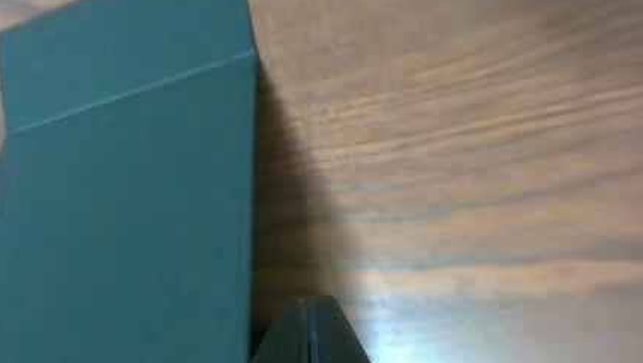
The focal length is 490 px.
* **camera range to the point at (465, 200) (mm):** 243
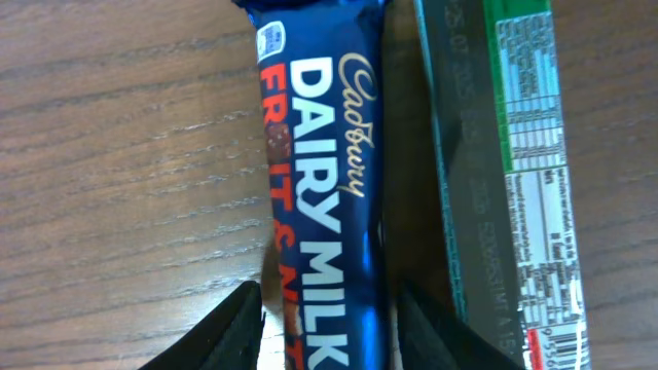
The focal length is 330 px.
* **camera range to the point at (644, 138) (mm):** 88
